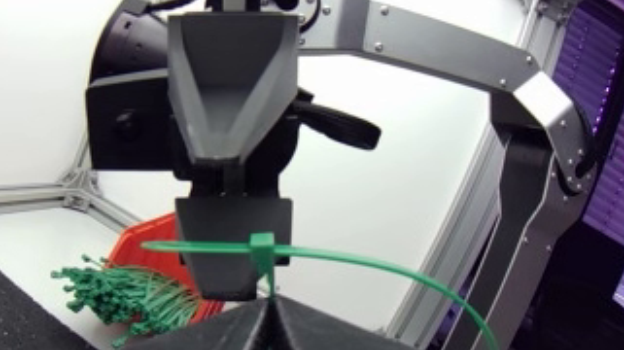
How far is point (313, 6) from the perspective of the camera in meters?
0.249

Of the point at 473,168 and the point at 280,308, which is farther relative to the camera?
the point at 473,168

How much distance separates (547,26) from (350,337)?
805mm

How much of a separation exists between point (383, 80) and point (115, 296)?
57.2 cm

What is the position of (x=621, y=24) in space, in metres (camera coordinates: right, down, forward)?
(2.048, -0.988, 2.251)

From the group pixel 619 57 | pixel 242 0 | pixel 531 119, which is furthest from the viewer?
pixel 619 57

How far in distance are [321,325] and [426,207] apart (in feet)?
2.355

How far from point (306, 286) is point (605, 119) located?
2352mm

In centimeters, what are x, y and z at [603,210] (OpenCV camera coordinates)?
(173.7, 19.5, 219.8)

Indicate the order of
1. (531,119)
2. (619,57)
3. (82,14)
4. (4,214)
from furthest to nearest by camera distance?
(619,57)
(82,14)
(4,214)
(531,119)

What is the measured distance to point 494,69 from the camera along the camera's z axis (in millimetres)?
306

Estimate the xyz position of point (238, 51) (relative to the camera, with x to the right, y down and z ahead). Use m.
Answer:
(-0.028, -0.047, 0.162)

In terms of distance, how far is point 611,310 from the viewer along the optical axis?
45.46 inches

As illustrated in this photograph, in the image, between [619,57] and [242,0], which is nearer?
[242,0]

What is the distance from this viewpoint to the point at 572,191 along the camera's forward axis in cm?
31.3

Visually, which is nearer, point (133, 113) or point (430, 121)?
point (133, 113)

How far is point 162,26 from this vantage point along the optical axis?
0.242 meters

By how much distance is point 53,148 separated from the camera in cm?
76.7

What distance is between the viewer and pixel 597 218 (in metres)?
2.208

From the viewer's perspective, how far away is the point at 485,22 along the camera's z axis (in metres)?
0.742

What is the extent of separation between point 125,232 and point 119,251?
28 millimetres

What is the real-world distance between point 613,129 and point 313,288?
2.240 m

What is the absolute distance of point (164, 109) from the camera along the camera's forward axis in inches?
7.71
